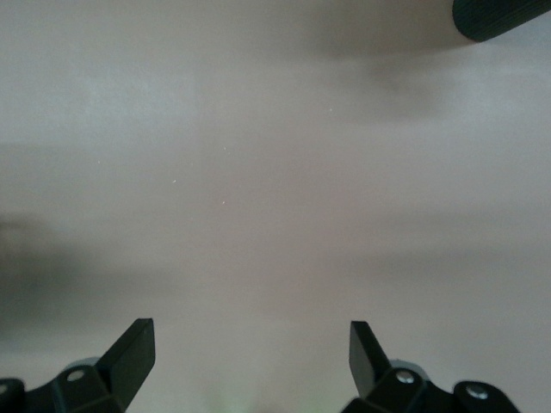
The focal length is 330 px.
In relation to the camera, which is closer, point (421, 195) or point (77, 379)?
point (77, 379)

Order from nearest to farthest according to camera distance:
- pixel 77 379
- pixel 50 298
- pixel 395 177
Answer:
pixel 77 379
pixel 395 177
pixel 50 298

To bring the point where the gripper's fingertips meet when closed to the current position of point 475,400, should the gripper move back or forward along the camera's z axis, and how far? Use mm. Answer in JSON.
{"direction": "back", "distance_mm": 71}

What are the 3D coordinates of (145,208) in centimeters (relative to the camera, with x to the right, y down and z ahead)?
(-22.9, 0.1, 57.3)

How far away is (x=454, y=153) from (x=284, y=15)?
35.1 cm

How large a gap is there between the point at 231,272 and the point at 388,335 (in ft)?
1.031

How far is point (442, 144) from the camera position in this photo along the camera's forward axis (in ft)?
1.786

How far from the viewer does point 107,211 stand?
575mm

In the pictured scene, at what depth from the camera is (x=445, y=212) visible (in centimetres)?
56.7

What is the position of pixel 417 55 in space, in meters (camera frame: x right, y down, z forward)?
(0.220, -0.239, 0.518)

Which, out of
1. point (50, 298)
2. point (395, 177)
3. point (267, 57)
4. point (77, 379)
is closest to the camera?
point (77, 379)

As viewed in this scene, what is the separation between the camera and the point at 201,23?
513 mm

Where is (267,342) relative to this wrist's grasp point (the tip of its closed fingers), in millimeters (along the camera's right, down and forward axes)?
(-9, 191, 457)

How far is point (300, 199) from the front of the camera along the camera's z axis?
56.6cm

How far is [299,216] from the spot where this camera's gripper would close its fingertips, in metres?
0.414

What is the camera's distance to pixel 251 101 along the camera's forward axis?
0.535 meters

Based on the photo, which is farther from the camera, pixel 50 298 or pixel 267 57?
pixel 50 298

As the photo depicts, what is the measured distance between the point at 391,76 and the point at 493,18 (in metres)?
0.144

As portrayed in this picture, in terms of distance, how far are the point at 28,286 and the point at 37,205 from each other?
15.8 centimetres

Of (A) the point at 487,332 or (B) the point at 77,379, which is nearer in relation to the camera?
(B) the point at 77,379

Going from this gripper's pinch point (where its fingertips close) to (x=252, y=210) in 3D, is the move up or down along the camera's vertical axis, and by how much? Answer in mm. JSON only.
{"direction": "up", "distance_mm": 55}

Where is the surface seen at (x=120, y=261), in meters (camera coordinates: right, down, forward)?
(-0.281, 0.097, 0.594)

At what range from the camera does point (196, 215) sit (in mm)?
574

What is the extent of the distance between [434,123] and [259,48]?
30.5cm

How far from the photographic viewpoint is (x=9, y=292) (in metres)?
0.608

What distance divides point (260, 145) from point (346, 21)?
232 mm

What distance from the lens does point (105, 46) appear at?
522 millimetres
